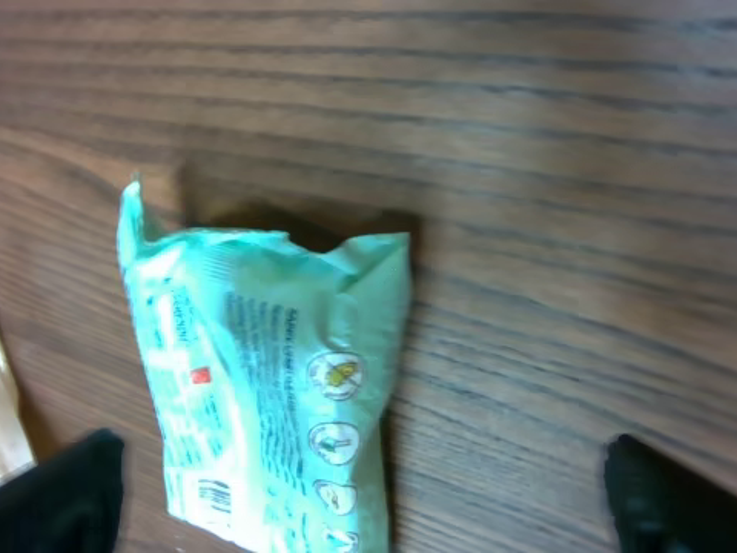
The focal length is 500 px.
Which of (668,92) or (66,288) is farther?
(66,288)

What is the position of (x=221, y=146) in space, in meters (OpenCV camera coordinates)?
(-0.039, -0.034, 0.132)

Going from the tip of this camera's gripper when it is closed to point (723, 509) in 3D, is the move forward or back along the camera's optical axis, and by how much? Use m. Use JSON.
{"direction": "back", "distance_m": 0.031}

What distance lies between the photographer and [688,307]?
106mm

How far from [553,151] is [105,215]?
131mm

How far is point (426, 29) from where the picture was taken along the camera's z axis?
0.105 m

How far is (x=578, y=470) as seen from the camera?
13.0 centimetres

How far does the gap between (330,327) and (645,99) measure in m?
0.079

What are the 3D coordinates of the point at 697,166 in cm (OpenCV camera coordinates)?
(6.5, -2.2, 9.6)

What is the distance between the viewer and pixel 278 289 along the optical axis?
0.110 meters

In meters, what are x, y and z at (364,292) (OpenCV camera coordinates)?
(-0.001, 0.004, 0.111)

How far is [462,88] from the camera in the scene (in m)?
0.106

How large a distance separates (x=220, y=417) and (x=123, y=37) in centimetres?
10.3

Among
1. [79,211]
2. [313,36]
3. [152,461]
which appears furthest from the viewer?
[152,461]

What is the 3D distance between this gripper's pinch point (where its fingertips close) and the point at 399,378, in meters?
0.045

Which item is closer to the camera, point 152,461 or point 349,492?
point 349,492

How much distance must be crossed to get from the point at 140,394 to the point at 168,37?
0.393 feet

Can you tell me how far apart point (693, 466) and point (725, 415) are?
16 millimetres

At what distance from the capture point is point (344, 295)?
0.358 feet

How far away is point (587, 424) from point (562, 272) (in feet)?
0.136

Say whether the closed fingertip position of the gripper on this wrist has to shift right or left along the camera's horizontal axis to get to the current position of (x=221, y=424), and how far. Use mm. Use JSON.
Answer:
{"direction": "left", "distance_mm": 40}

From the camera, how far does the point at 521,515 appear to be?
0.464 feet

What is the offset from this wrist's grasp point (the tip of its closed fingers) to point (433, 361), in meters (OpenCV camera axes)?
(0.016, -0.012, 0.038)

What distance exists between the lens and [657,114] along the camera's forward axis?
9.5cm

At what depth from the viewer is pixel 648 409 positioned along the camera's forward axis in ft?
0.384

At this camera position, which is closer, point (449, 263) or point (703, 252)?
point (703, 252)

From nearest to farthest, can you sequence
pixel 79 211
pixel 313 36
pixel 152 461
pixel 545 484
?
pixel 313 36, pixel 545 484, pixel 79 211, pixel 152 461
